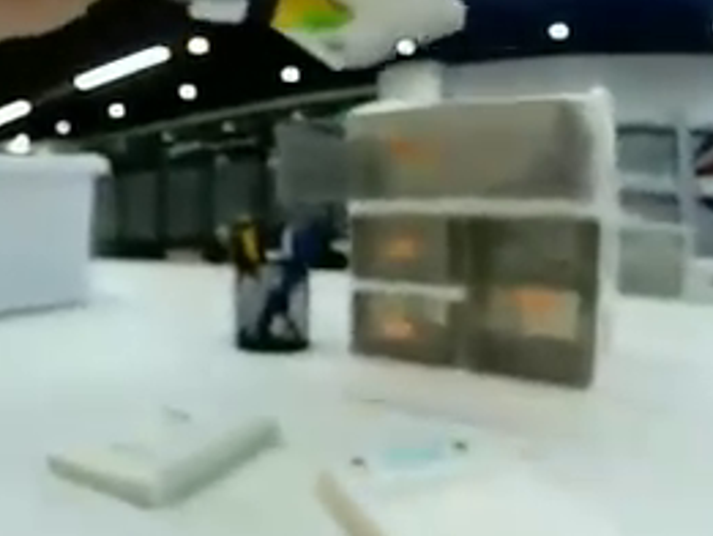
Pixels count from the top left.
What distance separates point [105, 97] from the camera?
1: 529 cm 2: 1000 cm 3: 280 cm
1
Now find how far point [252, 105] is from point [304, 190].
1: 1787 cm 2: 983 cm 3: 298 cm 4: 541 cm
4
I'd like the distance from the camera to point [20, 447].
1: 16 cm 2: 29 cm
2
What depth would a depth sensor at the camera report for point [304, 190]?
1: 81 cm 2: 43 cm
2
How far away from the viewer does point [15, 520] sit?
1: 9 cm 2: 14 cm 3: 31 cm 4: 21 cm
4
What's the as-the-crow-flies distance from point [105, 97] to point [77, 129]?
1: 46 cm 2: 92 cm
1
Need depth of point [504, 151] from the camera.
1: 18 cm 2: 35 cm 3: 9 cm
2
